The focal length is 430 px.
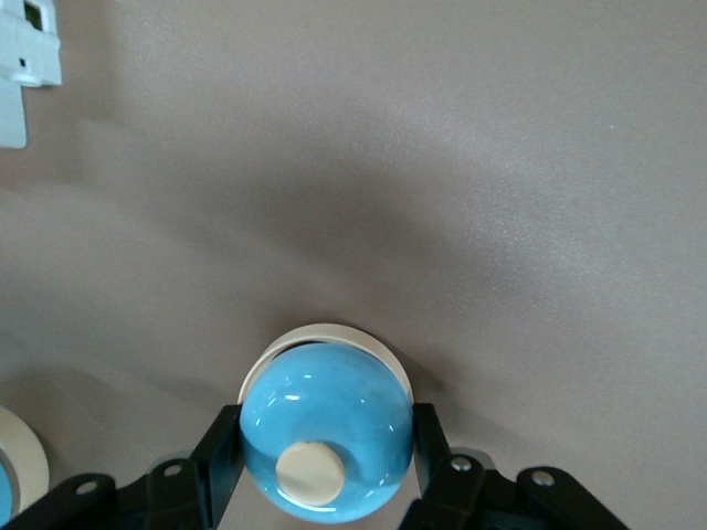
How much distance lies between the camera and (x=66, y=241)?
6.63 inches

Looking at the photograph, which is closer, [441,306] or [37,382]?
[441,306]

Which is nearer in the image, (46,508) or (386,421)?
(46,508)

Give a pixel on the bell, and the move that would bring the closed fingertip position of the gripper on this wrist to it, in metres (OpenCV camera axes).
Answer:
(331, 402), offset (0.004, -0.020, -0.040)

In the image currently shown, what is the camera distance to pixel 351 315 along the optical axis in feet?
0.532

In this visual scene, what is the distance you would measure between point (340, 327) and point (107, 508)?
85mm

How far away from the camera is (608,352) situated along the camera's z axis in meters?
0.155

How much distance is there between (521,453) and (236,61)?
0.593 ft

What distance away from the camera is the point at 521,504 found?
0.334 ft

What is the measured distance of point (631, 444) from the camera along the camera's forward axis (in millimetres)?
159

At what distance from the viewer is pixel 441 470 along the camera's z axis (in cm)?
11.0

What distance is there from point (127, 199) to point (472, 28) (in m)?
0.140

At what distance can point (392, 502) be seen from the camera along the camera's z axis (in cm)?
17.3

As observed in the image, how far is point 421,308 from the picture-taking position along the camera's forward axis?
0.159 meters

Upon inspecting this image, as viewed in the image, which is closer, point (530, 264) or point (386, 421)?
point (386, 421)

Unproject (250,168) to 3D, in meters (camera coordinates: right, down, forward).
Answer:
(-0.039, -0.036, 0.157)

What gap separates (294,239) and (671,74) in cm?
13.8

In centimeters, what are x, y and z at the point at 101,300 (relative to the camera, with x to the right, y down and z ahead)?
(-10.3, 1.4, 17.1)
